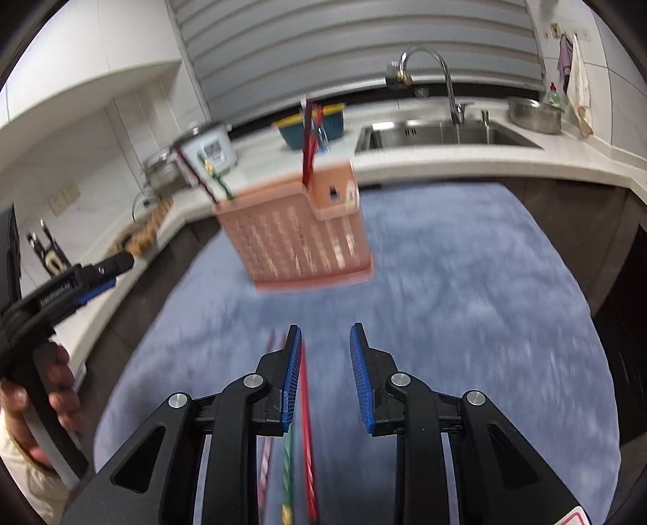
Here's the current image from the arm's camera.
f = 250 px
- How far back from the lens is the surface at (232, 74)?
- It's about 0.861 m away.
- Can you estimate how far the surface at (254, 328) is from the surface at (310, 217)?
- Around 0.161 m, point to point.
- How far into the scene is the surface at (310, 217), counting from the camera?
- About 0.281 m from the camera.
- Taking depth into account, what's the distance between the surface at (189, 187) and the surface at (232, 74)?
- Straight line: 0.600 m.
